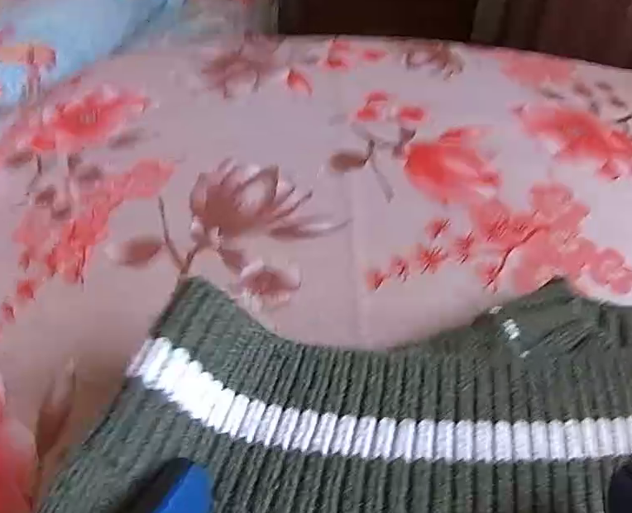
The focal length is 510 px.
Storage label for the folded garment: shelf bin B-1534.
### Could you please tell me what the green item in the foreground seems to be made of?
Ribbed knitted fabric

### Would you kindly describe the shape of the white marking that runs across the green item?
It is a long, slightly curved stripe.

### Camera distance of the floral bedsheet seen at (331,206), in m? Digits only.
0.213

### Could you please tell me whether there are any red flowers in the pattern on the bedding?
Yes, the bedding has red flowers in its pattern.

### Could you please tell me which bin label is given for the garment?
B-1534

